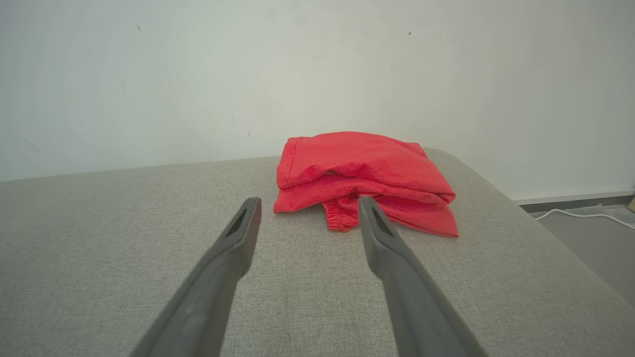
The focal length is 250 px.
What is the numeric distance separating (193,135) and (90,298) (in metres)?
0.442

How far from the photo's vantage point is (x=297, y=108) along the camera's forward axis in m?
0.579

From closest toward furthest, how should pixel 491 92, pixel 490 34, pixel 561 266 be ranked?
pixel 561 266
pixel 490 34
pixel 491 92

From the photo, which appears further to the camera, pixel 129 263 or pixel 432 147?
pixel 432 147

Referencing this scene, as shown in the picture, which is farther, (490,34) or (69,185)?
(490,34)

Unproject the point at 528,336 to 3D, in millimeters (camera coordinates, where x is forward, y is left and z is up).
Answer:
(187, -172, -129)

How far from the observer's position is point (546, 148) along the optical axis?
67.3cm

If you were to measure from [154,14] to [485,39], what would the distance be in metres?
0.695

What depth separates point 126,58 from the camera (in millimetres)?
501

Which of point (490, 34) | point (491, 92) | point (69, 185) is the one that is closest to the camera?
point (69, 185)

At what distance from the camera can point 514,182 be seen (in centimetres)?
72.8

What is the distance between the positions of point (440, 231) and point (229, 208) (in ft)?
0.841

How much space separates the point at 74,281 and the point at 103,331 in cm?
7.7

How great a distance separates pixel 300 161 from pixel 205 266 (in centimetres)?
23.3

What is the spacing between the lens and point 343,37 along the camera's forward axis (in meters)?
0.509

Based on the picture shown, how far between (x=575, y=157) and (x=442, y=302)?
0.984 m

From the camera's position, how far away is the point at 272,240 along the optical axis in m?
0.270

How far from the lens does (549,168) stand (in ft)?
2.328

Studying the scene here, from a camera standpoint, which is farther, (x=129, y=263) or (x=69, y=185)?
(x=69, y=185)

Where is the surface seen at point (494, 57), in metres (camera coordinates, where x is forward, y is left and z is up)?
(0.544, -0.409, 0.275)

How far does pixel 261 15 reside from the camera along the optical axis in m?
0.479

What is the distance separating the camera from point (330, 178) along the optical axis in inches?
11.22

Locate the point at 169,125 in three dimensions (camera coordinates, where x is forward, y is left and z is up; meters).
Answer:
(0.578, 0.349, 0.124)
